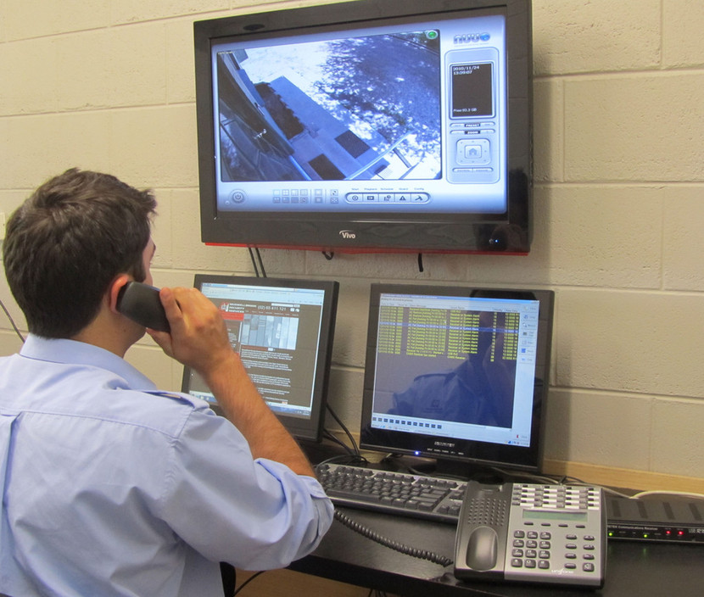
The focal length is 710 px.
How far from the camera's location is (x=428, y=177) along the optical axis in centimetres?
170

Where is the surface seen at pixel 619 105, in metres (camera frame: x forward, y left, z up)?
(1.58, -0.59, 0.43)

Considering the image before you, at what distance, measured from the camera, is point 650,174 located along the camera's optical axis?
5.14ft

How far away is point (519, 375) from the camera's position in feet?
4.99

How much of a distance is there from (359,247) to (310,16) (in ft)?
1.93

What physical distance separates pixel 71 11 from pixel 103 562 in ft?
6.22

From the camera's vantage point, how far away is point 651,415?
1.60 metres

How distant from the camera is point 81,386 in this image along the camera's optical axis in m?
1.00

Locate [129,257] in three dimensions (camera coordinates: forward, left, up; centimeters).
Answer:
(112, 35, 6)

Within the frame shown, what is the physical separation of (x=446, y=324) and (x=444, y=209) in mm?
278

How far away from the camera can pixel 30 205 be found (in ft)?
3.54

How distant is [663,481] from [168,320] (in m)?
1.13

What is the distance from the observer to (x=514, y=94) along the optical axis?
1568 mm

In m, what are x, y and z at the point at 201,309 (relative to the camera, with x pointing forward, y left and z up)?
(1.31, 0.28, -0.02)

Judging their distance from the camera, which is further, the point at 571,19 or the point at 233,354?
the point at 571,19

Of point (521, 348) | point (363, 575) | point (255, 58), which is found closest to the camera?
point (363, 575)

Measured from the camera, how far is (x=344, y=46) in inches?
69.2

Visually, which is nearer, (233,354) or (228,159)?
(233,354)

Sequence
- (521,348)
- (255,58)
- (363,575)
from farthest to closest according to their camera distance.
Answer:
(255,58) > (521,348) > (363,575)

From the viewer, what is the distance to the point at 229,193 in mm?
1934

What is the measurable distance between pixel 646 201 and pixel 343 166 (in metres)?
0.71

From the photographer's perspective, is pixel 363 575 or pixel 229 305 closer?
pixel 363 575

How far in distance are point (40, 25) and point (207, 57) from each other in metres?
0.75
